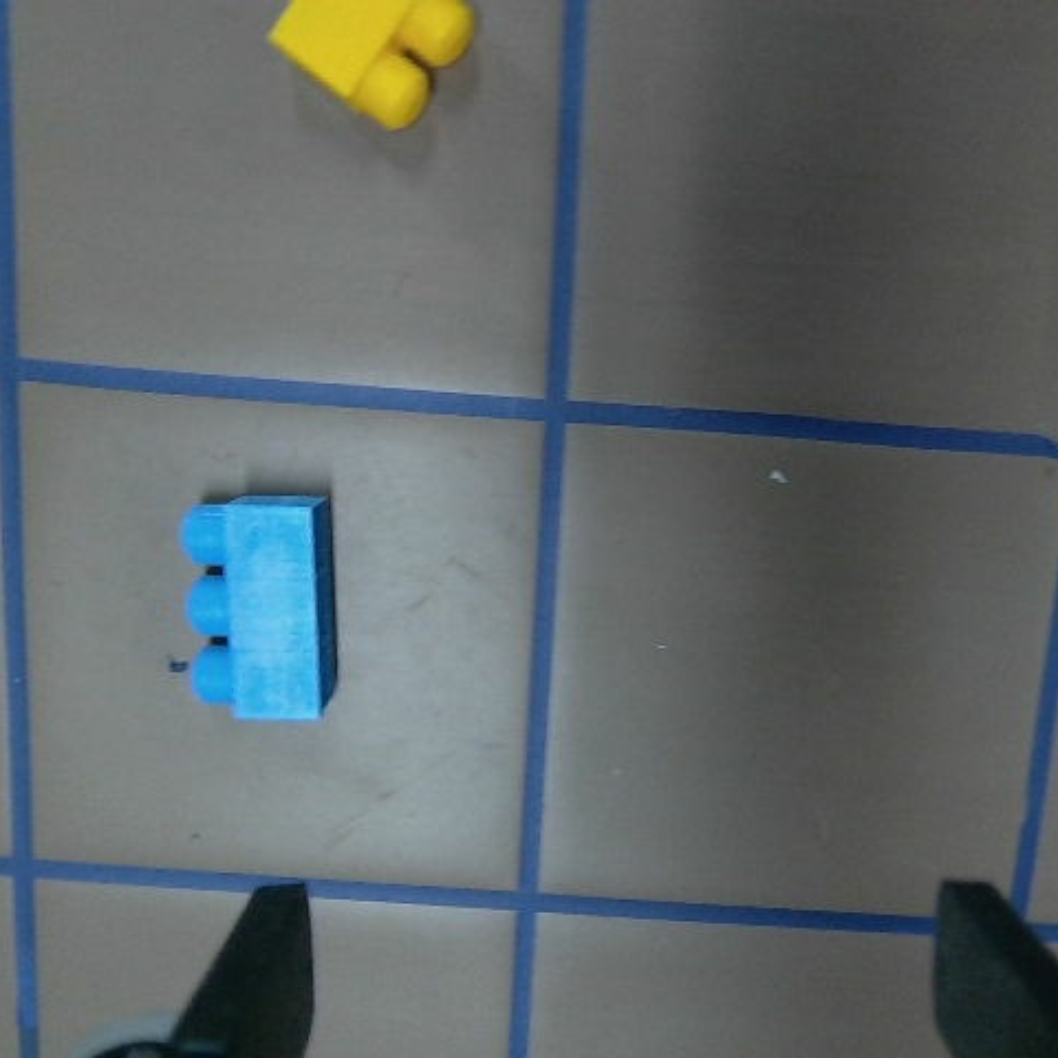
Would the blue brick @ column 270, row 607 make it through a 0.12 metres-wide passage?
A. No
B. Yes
B.
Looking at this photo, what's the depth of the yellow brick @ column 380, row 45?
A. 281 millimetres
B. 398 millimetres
B.
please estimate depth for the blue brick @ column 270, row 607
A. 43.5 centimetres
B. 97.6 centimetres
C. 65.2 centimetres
A.
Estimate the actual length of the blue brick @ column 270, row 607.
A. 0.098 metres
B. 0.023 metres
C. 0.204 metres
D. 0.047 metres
A.
